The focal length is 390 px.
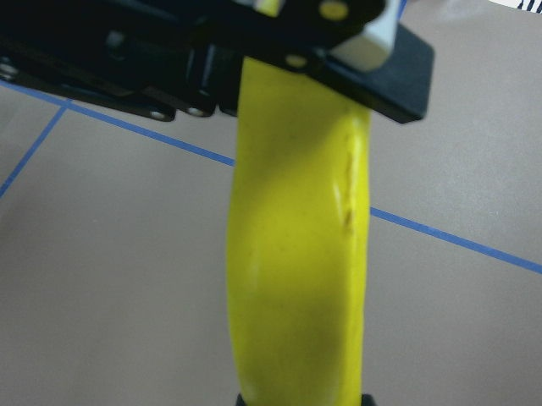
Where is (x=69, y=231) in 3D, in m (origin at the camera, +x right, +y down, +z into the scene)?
(-0.251, 0.037, 0.484)

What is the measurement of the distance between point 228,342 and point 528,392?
30.8 cm

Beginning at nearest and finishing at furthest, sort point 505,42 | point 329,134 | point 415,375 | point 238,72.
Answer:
1. point 329,134
2. point 238,72
3. point 415,375
4. point 505,42

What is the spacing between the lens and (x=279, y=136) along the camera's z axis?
13.0 cm

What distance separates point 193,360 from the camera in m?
0.42

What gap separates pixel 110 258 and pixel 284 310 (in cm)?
39.2

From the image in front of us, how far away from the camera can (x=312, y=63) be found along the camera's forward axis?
0.11 m

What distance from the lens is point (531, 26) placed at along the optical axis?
0.57 meters

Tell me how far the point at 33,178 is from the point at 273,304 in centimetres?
50.3

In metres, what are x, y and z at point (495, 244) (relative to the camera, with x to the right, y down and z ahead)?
(0.258, 0.049, 0.448)

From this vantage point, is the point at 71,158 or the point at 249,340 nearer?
the point at 249,340

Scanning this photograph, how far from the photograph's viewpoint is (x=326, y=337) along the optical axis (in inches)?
5.03

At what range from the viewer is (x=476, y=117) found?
1.691 ft

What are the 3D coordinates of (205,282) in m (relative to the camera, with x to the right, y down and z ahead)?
(-0.076, 0.093, 0.449)

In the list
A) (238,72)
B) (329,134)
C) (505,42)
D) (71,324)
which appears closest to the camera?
(329,134)

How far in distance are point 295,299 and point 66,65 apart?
109mm

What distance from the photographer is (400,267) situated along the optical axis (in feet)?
1.46

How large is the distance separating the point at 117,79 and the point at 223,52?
4.1 cm

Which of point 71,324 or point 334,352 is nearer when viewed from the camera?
point 334,352

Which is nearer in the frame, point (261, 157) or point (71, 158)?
point (261, 157)

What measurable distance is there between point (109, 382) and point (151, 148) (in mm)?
287

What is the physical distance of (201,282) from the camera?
17.69 inches

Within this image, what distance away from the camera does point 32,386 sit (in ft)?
1.36
